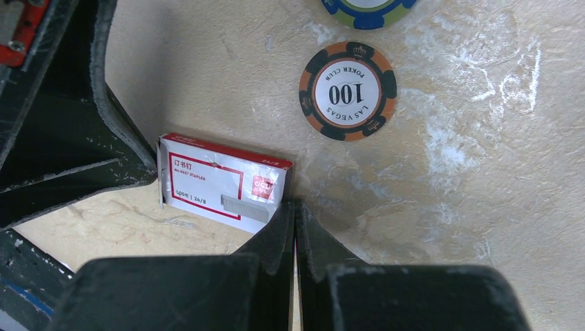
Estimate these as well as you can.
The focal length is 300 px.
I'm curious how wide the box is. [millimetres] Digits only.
38
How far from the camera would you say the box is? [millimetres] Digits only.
144
